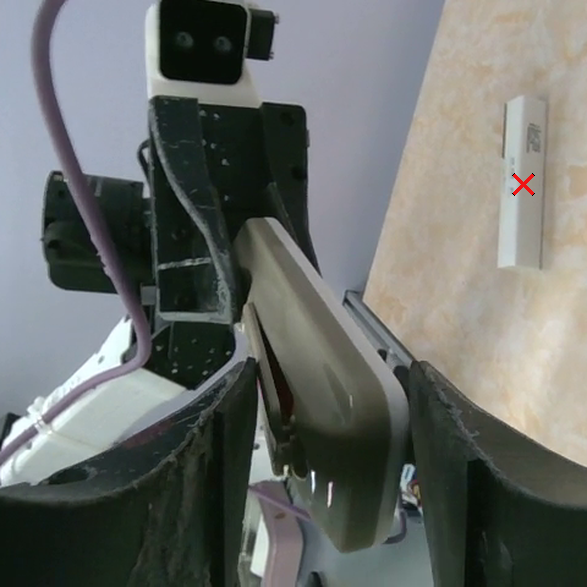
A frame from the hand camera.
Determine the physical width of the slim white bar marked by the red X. 3.4 centimetres
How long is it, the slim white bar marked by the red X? 15.1 centimetres
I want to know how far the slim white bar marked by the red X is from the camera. 45.1 centimetres
